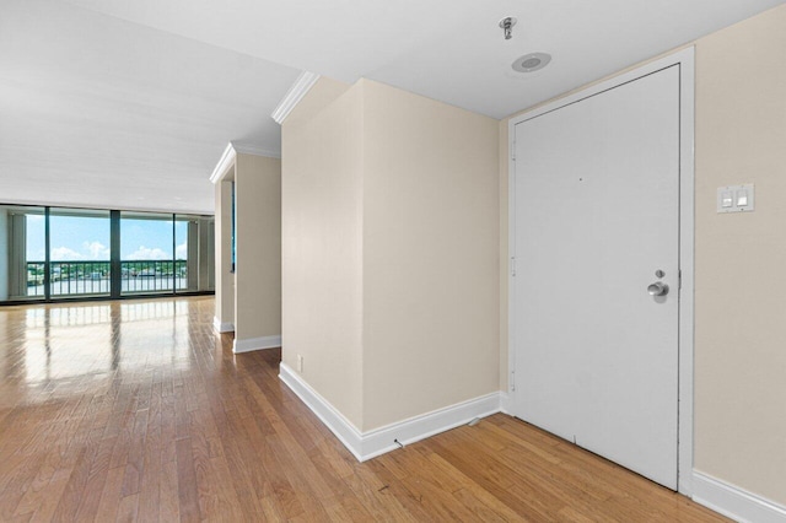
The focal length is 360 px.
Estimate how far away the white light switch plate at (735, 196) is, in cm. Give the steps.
Opposite edges: (716, 198), (754, 198)
Real size ≈ 17.0 cm
Size in the image = 754 - 716 = 38 px
Depth = focal length · real size / size in the image = 360 · 17.0 / 38 = 161.1 cm
